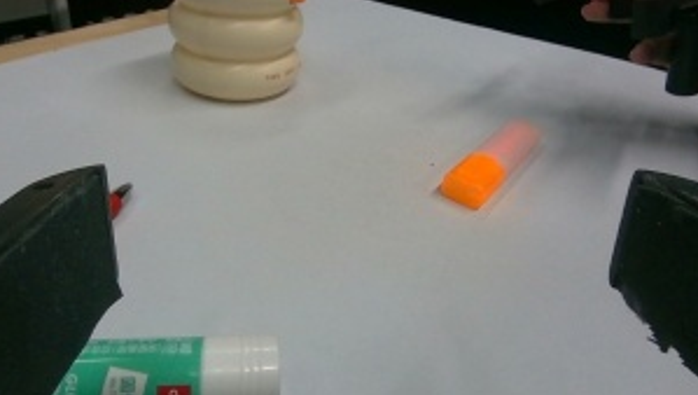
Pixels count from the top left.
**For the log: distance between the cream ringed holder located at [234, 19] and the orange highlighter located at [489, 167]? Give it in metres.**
0.197

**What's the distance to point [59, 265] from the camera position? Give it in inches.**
2.7

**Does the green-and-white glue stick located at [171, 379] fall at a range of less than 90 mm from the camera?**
No

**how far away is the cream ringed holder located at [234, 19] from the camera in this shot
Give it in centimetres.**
34.2

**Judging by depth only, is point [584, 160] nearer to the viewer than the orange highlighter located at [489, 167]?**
No

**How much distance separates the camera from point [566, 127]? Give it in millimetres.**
412

